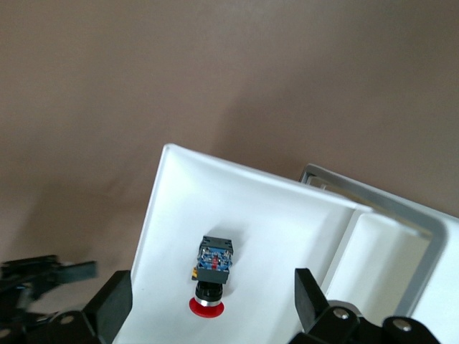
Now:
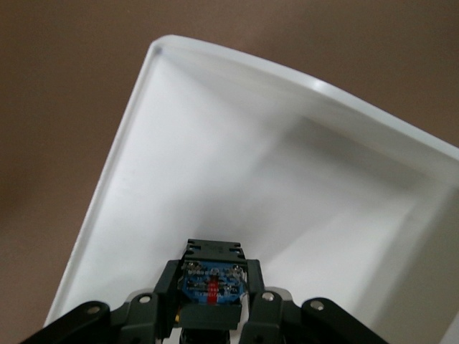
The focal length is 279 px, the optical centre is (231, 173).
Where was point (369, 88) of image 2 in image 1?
[322, 122]
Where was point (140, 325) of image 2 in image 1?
on the gripper
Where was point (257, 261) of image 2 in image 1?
[232, 253]
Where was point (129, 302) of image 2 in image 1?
on the gripper
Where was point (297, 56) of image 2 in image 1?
[266, 107]
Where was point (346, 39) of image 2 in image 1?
[300, 90]
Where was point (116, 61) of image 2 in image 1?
[142, 128]
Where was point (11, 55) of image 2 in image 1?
[78, 133]
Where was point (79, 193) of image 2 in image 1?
[128, 216]
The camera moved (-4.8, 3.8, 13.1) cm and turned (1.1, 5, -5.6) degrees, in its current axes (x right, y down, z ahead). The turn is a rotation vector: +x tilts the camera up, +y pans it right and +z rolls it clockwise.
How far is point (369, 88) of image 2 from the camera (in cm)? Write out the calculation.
In image 1: (322, 122)
Lens distortion: small
Corrected for the turn = (322, 122) rotated by (-1.1, -5, 5.6) degrees = (300, 136)
Shift in x = 300 - 369 = -69 px
Pixels from centre = 300 - 231 = 69 px
Depth = (focal length · move right - pixels from centre · move ahead) / shift = (279 · (-4.8) - 69 · 13.1) / (-69) = (-1339.2 - 903.9) / (-69) = -2243.1 / (-69) = 32.5 cm
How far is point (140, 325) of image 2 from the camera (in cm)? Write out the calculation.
In image 1: it moves with the camera, so can't triangulate
Depth by eye ≈ 9.3 cm
